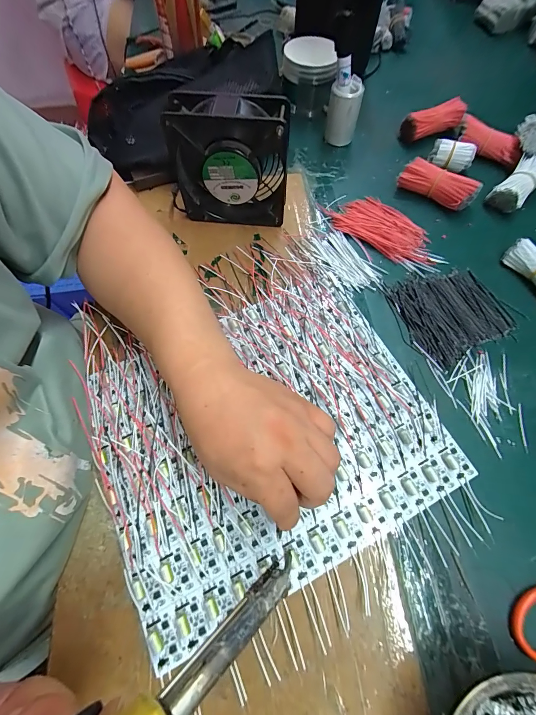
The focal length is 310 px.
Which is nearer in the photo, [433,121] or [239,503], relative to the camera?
[239,503]

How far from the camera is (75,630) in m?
0.227

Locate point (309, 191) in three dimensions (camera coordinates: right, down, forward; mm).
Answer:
(55, -225, 413)

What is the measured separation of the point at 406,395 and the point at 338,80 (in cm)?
40.6

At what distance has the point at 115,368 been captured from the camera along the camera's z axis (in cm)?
29.8

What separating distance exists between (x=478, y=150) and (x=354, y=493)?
475 millimetres

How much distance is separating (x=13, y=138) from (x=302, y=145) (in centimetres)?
37.2

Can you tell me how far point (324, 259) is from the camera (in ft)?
1.183

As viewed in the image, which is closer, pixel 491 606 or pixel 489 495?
pixel 491 606

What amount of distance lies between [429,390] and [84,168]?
368 millimetres

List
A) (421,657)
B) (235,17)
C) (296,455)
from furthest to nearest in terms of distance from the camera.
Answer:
1. (235,17)
2. (421,657)
3. (296,455)

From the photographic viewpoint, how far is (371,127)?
47.3 cm

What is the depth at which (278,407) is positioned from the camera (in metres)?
0.208

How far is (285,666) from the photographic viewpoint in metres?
0.216

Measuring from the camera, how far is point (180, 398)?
0.225 metres

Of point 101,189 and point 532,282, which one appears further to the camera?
point 532,282

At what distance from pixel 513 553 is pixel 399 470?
0.103 meters

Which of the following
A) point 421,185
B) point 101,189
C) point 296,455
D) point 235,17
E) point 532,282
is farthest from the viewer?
point 235,17

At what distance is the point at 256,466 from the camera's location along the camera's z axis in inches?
7.35

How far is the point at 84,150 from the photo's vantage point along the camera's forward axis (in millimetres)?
264

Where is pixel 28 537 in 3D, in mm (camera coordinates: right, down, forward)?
(-163, 123, 209)

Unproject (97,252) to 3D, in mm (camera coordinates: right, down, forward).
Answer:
(-147, -91, 265)

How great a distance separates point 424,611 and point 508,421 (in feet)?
0.581
